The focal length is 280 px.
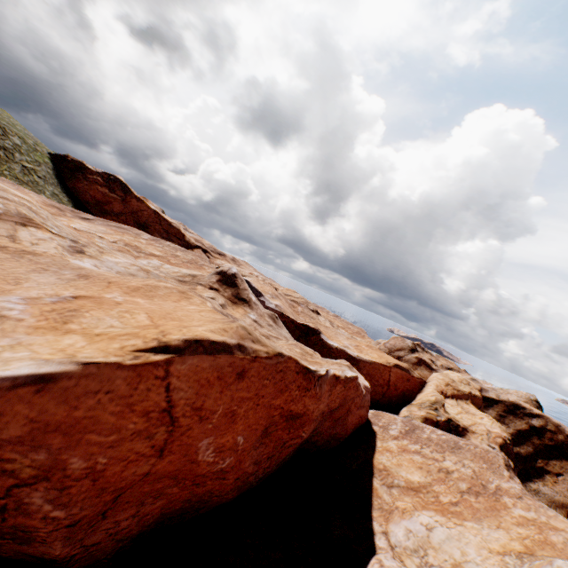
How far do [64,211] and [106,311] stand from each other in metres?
29.5

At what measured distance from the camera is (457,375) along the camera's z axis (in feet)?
126

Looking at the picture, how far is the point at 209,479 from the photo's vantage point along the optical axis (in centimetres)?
1023

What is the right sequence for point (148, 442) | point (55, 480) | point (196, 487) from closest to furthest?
point (55, 480) → point (148, 442) → point (196, 487)

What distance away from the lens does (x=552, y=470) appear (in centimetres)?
3334

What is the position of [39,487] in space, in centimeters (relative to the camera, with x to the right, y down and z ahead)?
(-538, 448, 625)

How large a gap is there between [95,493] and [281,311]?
27293mm

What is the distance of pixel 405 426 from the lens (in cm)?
2222

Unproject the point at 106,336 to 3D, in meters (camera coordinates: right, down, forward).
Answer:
(-4.59, 1.37, 7.36)

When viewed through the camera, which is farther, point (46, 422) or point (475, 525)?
point (475, 525)

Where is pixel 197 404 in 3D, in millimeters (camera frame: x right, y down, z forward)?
(-2468, 3431, 8102)

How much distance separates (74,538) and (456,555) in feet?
50.9

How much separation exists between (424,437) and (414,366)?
29.8 metres

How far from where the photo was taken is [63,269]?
11.8 metres

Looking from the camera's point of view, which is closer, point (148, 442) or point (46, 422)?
point (46, 422)

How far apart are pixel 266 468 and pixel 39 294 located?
1221 centimetres

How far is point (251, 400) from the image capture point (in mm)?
9766

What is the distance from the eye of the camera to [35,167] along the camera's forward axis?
38812mm

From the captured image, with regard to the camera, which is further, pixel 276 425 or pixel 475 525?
pixel 475 525

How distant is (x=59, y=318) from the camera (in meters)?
7.80

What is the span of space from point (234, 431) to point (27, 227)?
1472 centimetres

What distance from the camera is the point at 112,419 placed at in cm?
664

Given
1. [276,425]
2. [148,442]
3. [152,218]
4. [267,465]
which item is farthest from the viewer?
[152,218]
